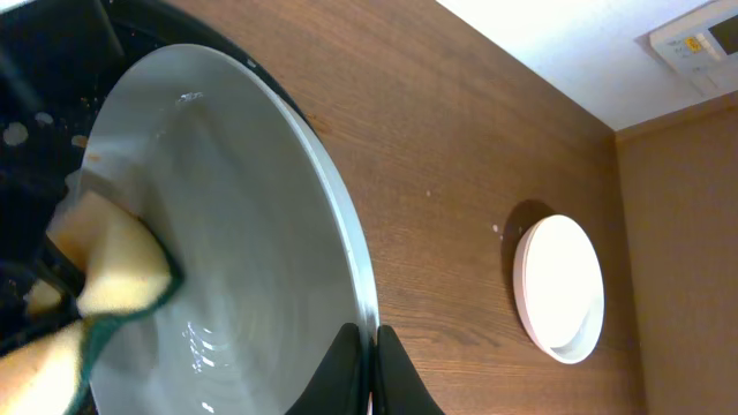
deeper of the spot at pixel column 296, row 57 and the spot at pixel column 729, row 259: The spot at pixel column 729, row 259.
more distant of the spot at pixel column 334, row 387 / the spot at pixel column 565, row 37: The spot at pixel column 565, row 37.
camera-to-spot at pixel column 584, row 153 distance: 64 cm.
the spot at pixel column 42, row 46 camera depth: 23 cm.
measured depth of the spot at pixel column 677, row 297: 59 cm.
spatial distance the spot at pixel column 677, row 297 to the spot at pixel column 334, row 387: 74 cm.
